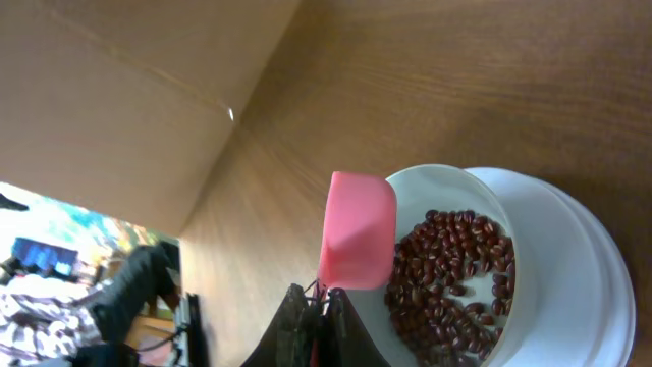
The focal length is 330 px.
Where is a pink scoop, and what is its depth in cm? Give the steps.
Location: (357, 259)
Endpoints: (352, 289), (366, 175)
Apparent size = √((366 − 352)² + (289 − 175)²) = 115 px
Actual size ≈ 3.6 cm
Depth = focal length × actual size / apparent size = 330 × 3.6 / 115 = 10.3 cm
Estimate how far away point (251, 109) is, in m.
0.854
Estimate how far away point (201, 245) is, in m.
0.765
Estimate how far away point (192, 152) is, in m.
0.908
